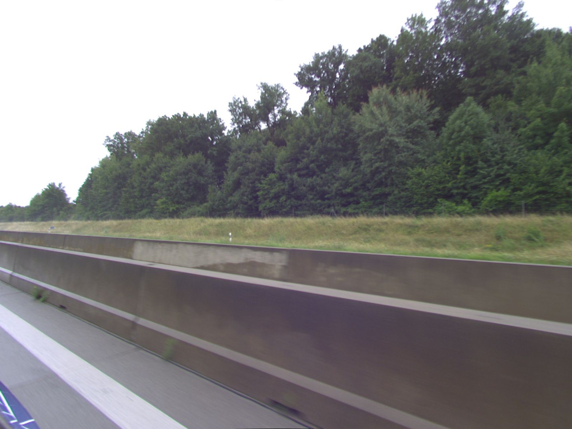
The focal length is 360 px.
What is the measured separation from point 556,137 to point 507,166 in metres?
4.56

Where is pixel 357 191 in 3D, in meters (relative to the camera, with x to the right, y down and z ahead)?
(8.48, -2.66, 42.58)

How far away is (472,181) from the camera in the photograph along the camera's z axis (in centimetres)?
3370

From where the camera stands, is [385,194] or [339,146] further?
[339,146]

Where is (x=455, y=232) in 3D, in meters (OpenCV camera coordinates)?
(11.90, 1.25, 25.30)

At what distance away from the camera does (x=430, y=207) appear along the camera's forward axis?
35725 millimetres

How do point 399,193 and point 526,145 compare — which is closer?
point 526,145

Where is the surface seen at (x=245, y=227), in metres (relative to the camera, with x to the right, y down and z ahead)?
(-4.68, 1.41, 40.45)

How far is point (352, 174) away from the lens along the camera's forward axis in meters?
41.9

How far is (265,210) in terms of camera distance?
51.3 meters

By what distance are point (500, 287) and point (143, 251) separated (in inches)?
345

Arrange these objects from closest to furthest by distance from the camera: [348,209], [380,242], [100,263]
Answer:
[100,263] < [380,242] < [348,209]

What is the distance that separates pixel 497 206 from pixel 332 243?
1526 centimetres

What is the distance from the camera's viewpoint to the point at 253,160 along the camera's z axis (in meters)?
53.4

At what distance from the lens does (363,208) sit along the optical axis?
40777mm

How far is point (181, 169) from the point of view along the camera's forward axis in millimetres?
69124

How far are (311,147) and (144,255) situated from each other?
38.9 m

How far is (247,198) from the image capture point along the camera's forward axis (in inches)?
2144

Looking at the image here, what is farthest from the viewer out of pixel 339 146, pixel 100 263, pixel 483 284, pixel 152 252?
pixel 339 146

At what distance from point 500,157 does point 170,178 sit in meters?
55.9

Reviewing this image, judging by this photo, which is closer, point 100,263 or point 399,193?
point 100,263

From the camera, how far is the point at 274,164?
55.0 meters

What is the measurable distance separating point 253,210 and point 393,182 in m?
22.2
